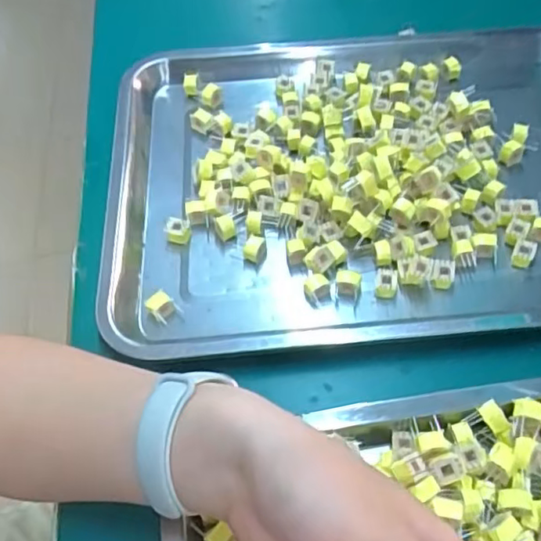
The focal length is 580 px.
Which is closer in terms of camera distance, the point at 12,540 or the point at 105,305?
the point at 105,305

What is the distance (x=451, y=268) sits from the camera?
0.386 meters

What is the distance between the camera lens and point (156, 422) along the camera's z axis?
0.254 m

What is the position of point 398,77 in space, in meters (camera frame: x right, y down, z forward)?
(0.105, -0.156, 0.490)

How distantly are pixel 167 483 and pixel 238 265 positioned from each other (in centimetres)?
19.4

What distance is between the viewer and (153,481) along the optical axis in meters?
0.253

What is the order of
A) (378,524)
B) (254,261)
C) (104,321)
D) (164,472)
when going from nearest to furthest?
(378,524), (164,472), (104,321), (254,261)

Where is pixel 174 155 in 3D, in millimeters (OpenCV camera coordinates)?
(-77, -91, 487)

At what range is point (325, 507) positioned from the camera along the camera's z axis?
18.8 cm

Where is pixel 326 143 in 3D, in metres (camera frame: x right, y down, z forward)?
(0.043, -0.096, 0.457)

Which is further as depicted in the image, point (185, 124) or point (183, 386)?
point (185, 124)

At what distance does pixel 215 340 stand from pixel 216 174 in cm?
13.7

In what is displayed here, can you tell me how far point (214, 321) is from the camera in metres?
0.391

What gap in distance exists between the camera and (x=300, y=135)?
0.462 meters

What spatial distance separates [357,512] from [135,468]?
0.385 ft

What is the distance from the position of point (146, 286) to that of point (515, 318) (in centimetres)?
24.5

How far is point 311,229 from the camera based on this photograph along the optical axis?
0.415 m

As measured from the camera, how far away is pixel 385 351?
365 millimetres

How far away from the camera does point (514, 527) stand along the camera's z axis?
272 mm

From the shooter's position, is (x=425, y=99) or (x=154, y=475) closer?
(x=154, y=475)

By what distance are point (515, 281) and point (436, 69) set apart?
0.199m

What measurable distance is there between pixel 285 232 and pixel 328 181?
0.154 ft

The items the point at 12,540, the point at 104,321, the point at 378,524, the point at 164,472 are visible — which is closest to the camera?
the point at 378,524
